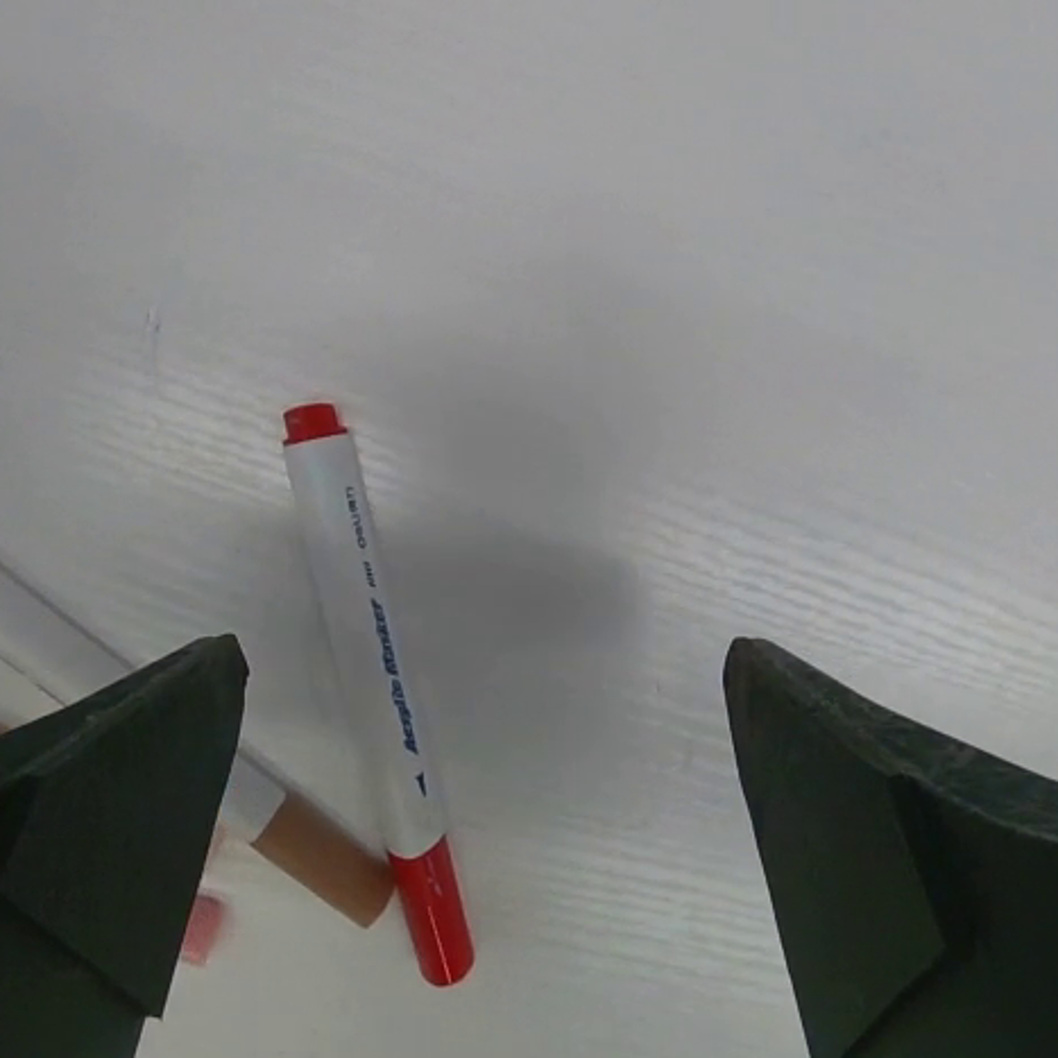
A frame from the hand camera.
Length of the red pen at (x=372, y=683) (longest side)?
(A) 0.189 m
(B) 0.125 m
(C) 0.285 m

(B)

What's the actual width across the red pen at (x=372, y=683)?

0.013 m

